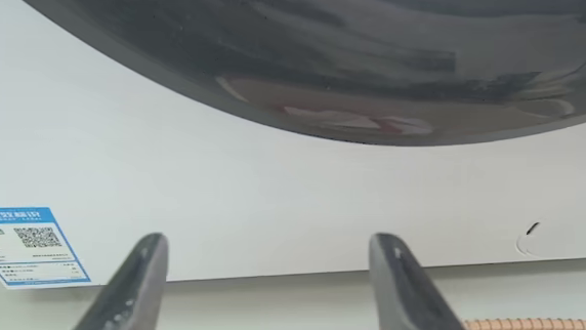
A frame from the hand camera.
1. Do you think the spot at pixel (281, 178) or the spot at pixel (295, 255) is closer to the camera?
the spot at pixel (281, 178)
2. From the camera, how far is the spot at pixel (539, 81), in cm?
approximately 26.3 cm
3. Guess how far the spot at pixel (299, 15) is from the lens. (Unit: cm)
approximately 22.8 cm
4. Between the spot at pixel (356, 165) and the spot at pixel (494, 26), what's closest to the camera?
the spot at pixel (494, 26)
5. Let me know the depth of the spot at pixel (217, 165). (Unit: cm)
approximately 31.8 cm
